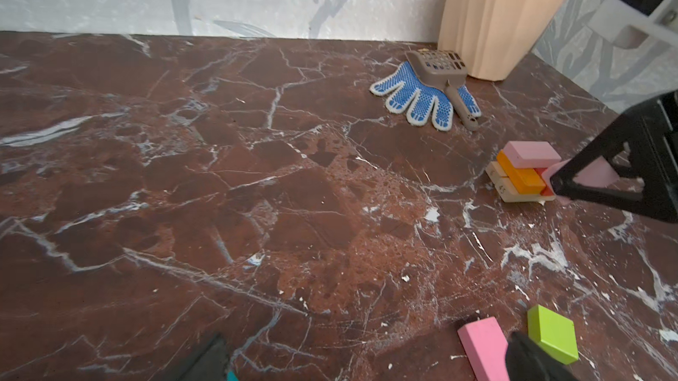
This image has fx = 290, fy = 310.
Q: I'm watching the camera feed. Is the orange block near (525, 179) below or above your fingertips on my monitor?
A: In the image, the orange block near (525, 179) is above the fingertips.
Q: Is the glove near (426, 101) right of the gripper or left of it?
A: It's right for the glove near (426, 101).
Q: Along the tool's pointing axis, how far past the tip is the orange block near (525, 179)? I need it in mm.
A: Roughly 229 millimetres ahead of the tips.
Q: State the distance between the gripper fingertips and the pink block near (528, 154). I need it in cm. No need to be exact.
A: Around 31 centimetres to the pink block near (528, 154).
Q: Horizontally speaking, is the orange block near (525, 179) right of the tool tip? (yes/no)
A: yes
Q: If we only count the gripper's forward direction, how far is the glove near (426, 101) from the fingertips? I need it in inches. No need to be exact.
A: 15 inches along the approach axis.
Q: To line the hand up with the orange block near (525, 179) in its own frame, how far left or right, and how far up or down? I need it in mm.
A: It's 184 millimetres right and 54 millimetres down.
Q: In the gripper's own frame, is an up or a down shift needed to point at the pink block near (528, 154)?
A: You'd move down.
